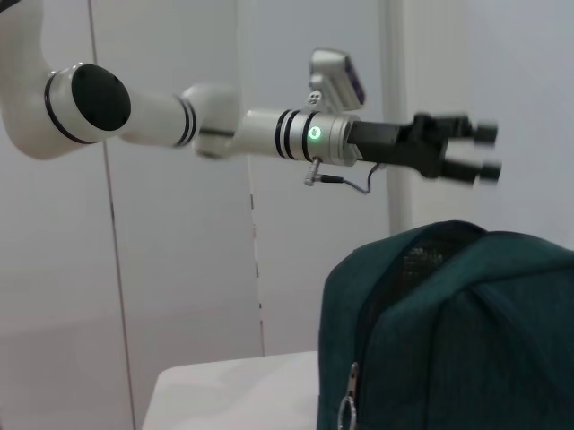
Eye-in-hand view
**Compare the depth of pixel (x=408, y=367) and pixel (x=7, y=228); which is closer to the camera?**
pixel (x=408, y=367)

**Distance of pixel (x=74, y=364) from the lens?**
approximately 138 centimeters

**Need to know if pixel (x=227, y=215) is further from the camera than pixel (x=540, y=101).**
yes

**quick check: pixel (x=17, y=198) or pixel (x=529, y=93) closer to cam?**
pixel (x=529, y=93)

